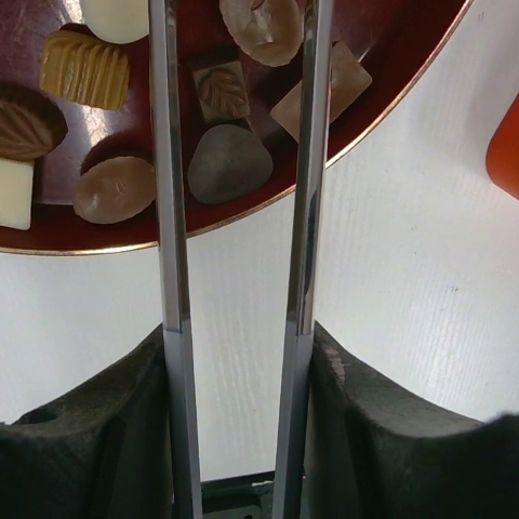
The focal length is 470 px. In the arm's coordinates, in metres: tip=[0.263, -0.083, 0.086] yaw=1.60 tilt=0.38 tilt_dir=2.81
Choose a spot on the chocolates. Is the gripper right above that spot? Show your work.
Chocolates: pixel (11, 121)
Going straight down, the gripper lands at: (217, 216)
Gap right in the image ≈ -0.073 m
Gap up in the image ≈ 0.052 m
Image right, in the arm's axes = (cos(yaw), sin(yaw)) = (cos(1.60), sin(1.60)) = (-0.029, 1.000)
Image up, in the arm's axes = (-sin(yaw), cos(yaw)) = (-1.000, -0.029)
Move = gap right × image right + gap up × image up = -0.073 × (-0.029, 1.000) + 0.052 × (-1.000, -0.029) = (-0.050, -0.075) m
New position = tip + move = (0.263, -0.083) + (-0.050, -0.075) = (0.213, -0.158) m
Length of the move = √((-0.050)² + (-0.075)²) = 0.090 m
Lined up (within 0.02 m)? 0.090 ≥ 0.02, so no
